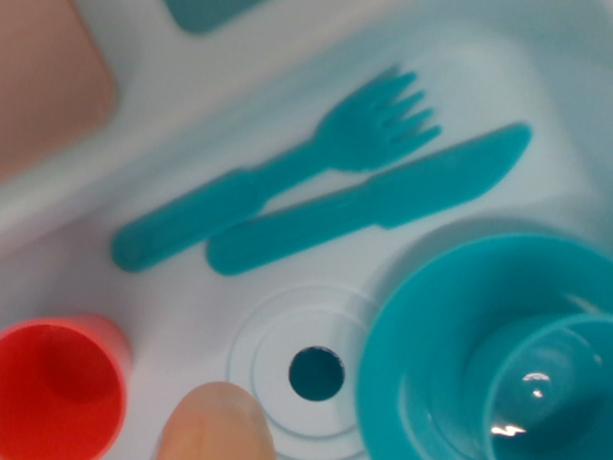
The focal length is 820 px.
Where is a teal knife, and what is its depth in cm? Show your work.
Location: (452, 176)
Edges: (211, 264), (523, 151)
Size in the image = √((523 − 211)² + (264 − 151)²) = 332 px
Real size ≈ 10.2 cm
Distance from the camera = focal length × real size ÷ size in the image = 820 × 10.2 ÷ 332 = 25.2 cm
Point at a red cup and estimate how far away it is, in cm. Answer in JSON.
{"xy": [46, 383], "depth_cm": 26.0}
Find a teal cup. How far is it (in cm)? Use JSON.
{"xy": [548, 383], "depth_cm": 25.5}
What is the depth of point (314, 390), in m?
0.266
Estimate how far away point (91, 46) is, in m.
0.181
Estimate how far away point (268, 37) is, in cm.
19.5
